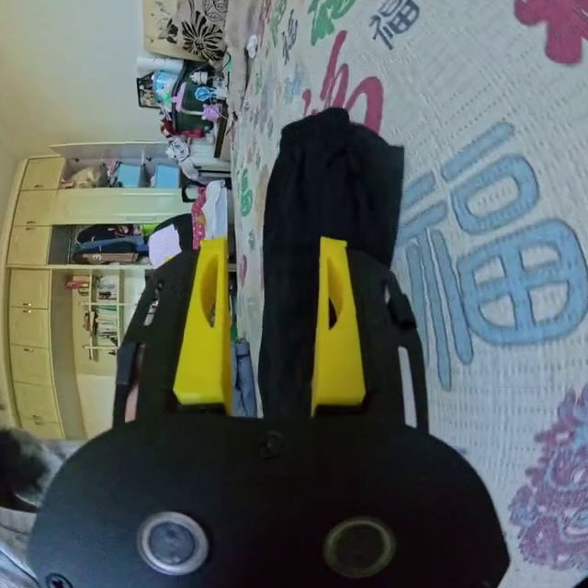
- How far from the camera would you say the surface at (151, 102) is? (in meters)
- 1.243 meters.
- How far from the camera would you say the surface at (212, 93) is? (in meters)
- 0.969 meters.
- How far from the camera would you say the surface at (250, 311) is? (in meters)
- 0.672 meters.
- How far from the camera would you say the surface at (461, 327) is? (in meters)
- 0.130 meters.
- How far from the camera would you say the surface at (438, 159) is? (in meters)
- 0.128 meters.
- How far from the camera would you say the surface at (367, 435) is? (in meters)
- 0.054 meters.
